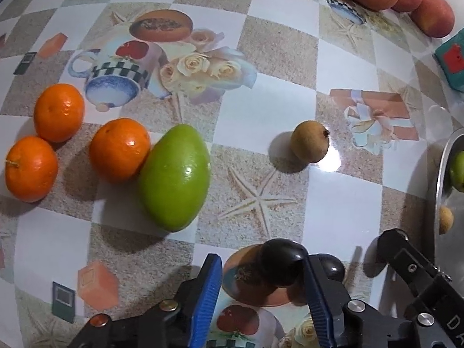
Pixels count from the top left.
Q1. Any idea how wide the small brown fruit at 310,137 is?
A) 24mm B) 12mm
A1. A)

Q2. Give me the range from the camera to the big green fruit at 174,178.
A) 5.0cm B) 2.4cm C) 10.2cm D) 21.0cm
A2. C)

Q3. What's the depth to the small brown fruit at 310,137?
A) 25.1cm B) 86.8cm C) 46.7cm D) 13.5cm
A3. D)

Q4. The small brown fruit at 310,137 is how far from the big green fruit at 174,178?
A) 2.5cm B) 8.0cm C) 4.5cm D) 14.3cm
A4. B)

